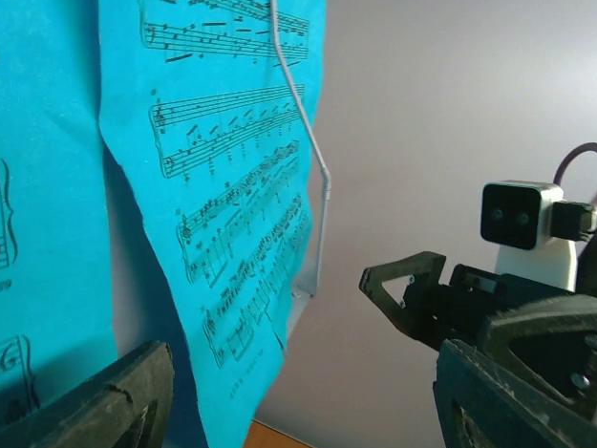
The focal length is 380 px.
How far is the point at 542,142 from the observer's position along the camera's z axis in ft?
1.893

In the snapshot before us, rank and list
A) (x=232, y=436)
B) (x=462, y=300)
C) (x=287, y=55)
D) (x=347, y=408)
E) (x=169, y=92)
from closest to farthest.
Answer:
(x=169, y=92) → (x=232, y=436) → (x=287, y=55) → (x=462, y=300) → (x=347, y=408)

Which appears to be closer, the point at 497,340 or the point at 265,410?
the point at 497,340

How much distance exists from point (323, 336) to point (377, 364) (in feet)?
0.382

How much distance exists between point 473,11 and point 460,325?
0.526 m

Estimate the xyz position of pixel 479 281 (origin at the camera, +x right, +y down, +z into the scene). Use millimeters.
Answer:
(128, 41, 264)

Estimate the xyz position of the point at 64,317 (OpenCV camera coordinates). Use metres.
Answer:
(-0.063, 0.025, 0.099)

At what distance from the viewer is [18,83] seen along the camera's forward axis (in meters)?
0.080

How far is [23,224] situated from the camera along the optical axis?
0.086m

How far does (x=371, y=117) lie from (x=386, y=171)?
3.78 inches

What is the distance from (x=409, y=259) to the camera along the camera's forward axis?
0.267 metres

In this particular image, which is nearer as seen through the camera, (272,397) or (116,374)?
(116,374)

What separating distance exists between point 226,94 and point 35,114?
0.092 m

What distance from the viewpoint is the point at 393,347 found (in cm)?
70.5

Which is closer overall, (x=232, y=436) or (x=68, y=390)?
(x=68, y=390)

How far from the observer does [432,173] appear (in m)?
0.626

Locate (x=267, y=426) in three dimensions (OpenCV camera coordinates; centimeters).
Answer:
(-6.6, 43.9, 80.1)

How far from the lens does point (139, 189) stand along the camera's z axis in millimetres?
117

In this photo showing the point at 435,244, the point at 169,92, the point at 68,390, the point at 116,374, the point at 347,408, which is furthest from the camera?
the point at 347,408

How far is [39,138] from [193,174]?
0.062 metres

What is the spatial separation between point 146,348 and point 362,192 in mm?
600

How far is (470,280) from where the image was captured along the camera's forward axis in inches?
10.65

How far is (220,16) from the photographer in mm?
151
